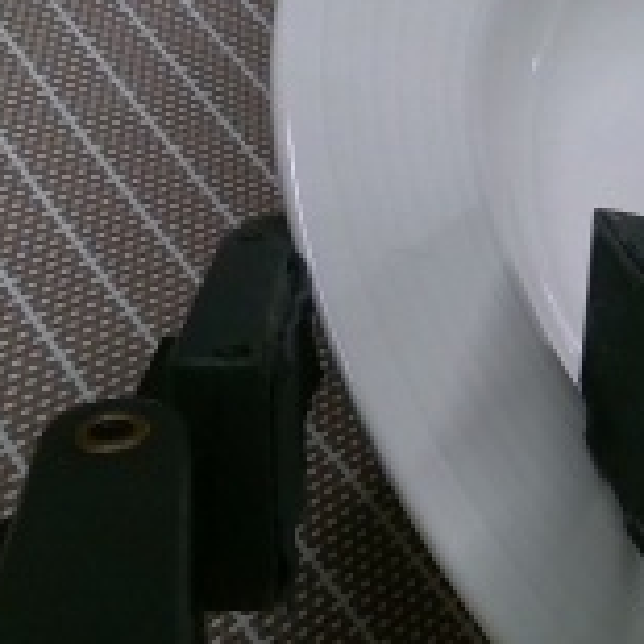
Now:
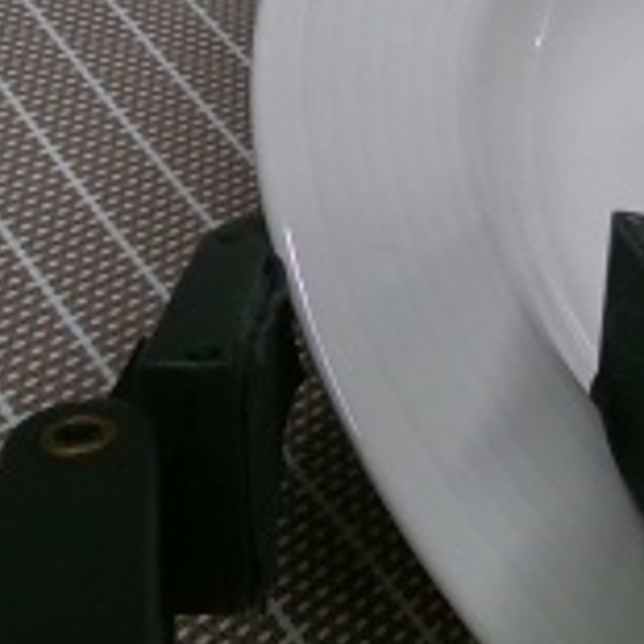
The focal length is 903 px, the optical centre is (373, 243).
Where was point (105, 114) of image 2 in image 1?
[81, 149]
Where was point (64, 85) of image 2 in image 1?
[43, 120]
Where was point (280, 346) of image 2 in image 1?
on the gripper
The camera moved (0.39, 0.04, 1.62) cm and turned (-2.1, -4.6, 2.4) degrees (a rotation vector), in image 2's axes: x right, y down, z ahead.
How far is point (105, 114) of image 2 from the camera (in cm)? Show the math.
Same point in image 1: (81, 149)
Lens distortion: small
Without the rotation = (81, 149) rotated by (2.1, 4.6, -2.4) degrees = (154, 129)
Shift in x = 154 − 105 = 49 px
Pixels from centre = 154 − 373 = -219 px
Depth = (focal length × move right − pixels from centre × move ahead) ÷ shift = (903 × 0.39 − (-219) × 1.62) ÷ 49 = (352.17 − (-354.78)) ÷ 49 = 706.95 ÷ 49 = 14.4 cm
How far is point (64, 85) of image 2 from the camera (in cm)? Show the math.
Same point in image 1: (43, 120)
Lens distortion: small
Without the rotation = (43, 120) rotated by (2.1, 4.6, -2.4) degrees = (116, 102)
Shift in x = 116 − 64 = 52 px
Pixels from centre = 116 − 373 = -257 px
Depth = (focal length × move right − pixels from centre × move ahead) ÷ shift = (903 × 0.39 − (-257) × 1.62) ÷ 52 = (352.17 − (-416.34)) ÷ 52 = 768.51 ÷ 52 = 14.8 cm
